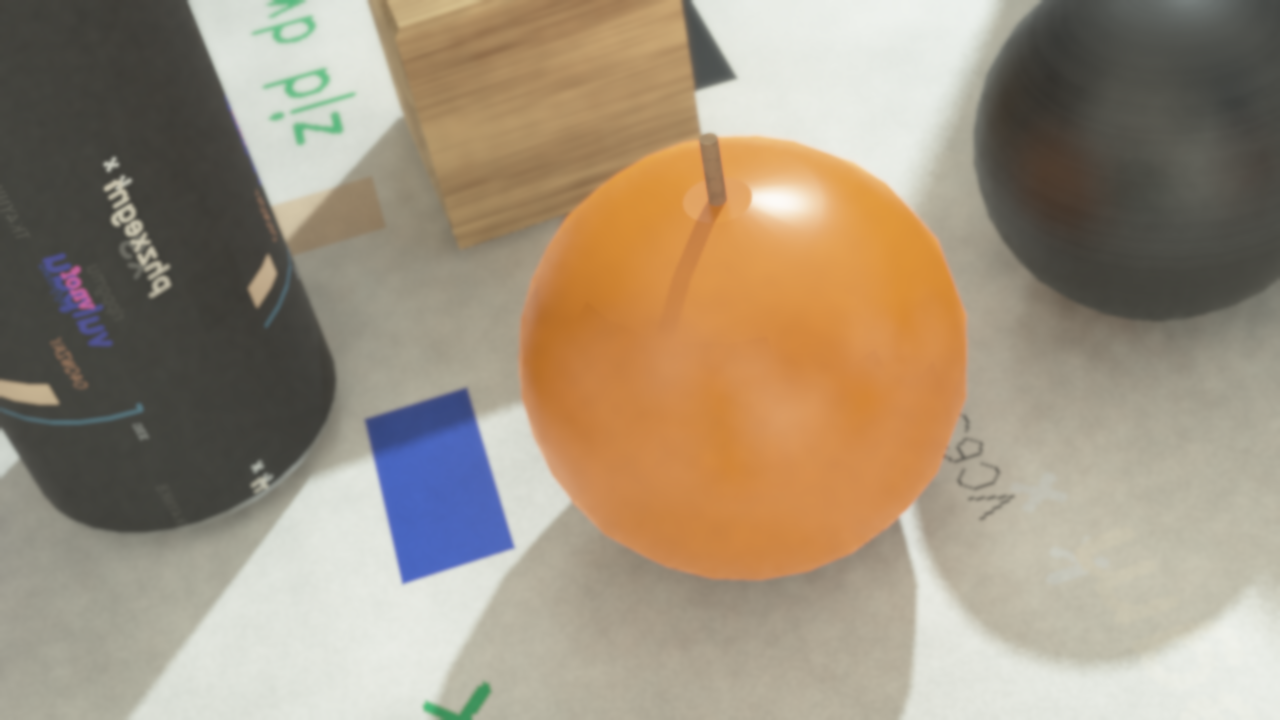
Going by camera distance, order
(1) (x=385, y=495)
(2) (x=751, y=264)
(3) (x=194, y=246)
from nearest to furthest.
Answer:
1. (2) (x=751, y=264)
2. (3) (x=194, y=246)
3. (1) (x=385, y=495)

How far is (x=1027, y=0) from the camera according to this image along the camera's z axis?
1.098 feet

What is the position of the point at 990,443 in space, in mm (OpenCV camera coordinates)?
(54, 13, 255)

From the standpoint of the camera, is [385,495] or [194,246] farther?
[385,495]

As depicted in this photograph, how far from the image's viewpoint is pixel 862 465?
0.689 ft

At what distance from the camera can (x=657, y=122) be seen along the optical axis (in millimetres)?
301

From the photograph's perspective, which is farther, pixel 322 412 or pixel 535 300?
pixel 322 412

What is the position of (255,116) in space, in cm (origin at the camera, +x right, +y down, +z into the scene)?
(-8.1, -5.2, 34.7)

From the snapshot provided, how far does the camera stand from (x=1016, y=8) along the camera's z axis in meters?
0.333

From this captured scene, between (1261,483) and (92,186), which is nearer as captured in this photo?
(92,186)

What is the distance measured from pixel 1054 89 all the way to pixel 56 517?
0.572ft

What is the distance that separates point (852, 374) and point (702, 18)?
0.527ft

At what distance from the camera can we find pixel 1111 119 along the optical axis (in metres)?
0.231

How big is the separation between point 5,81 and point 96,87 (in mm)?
12

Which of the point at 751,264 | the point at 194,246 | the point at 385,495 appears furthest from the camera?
the point at 385,495

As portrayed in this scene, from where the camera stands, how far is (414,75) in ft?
0.910

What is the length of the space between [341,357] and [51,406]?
0.060 m

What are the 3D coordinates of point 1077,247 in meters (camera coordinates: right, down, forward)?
(0.064, -0.017, 0.241)

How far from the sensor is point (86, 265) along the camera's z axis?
0.224 m

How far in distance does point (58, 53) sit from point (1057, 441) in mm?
154

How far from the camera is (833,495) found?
0.211 meters

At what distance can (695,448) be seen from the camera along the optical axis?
207mm

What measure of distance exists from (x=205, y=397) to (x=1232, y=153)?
15.3cm
